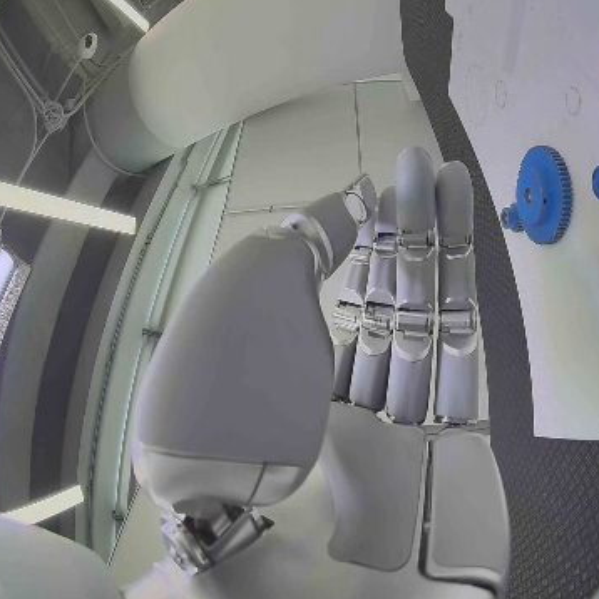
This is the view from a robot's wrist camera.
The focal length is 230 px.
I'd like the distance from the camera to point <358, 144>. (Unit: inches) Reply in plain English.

From the lens, point <358, 144> is about 47.7 in away.

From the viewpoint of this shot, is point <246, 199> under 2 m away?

Yes.

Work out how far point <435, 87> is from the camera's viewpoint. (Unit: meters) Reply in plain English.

Relative to the camera, point <435, 87> sits at a depth of 0.289 m.

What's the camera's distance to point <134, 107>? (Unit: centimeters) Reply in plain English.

In camera coordinates, point <134, 107> has a depth of 102.5 cm.

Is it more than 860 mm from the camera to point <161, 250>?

Yes.

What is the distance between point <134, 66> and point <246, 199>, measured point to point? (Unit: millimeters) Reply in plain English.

A straight line from point <134, 66> to point <246, 199> would be 1008 mm long.

